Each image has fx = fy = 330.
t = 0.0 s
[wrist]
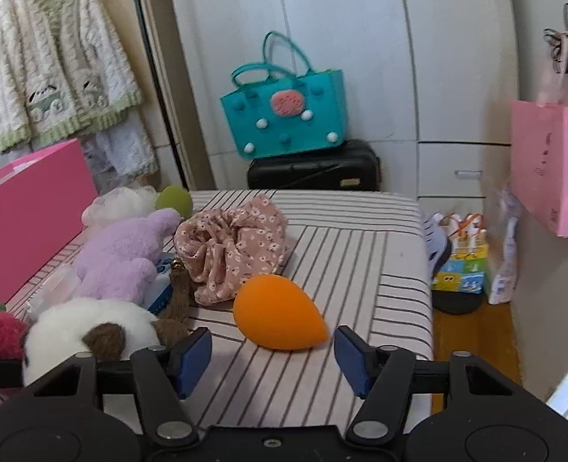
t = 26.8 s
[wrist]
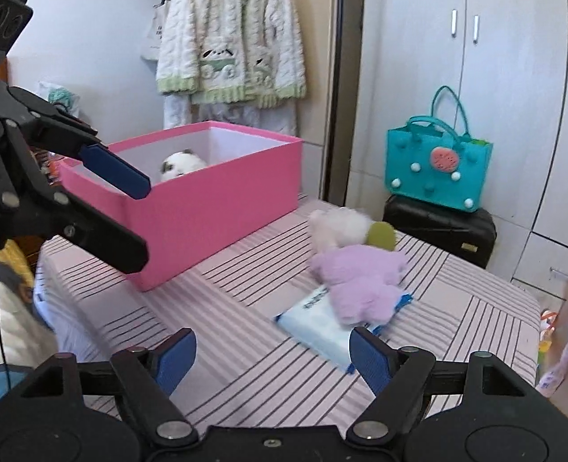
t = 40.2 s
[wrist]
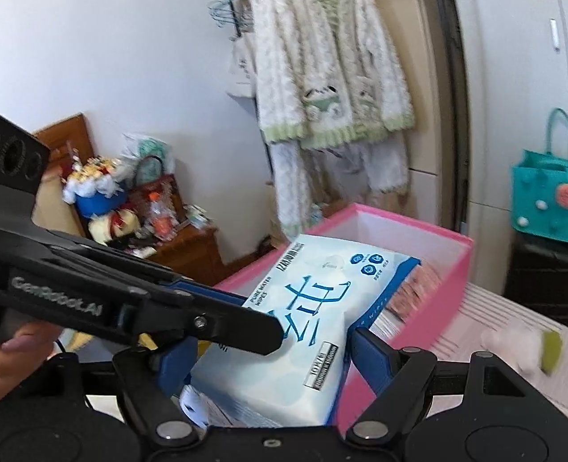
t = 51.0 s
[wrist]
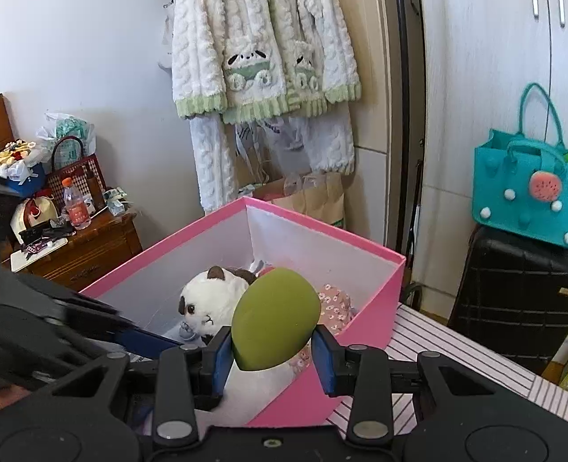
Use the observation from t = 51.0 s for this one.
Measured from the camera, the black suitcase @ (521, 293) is 0.640 m away.
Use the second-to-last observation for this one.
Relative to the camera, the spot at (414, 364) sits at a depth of 0.087 m.
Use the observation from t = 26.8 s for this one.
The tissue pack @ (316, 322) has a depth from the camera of 0.282 m.
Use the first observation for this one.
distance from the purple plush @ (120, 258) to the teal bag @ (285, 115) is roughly 0.689 m
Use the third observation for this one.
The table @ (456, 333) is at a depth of 0.387 m.
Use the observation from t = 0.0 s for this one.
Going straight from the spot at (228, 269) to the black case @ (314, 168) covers 0.662 m.
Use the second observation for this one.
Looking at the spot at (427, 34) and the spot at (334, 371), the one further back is the spot at (427, 34).
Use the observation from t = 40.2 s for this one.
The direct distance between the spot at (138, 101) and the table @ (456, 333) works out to 1.381 m.
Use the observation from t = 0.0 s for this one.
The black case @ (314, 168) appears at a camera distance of 0.835 m.
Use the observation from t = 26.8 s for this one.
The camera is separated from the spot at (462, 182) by 0.834 m.
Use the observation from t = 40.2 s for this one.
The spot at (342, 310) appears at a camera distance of 0.140 m.
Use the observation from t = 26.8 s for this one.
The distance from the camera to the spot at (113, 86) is 1.326 m.
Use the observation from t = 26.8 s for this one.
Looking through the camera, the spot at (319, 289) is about 0.322 m away.
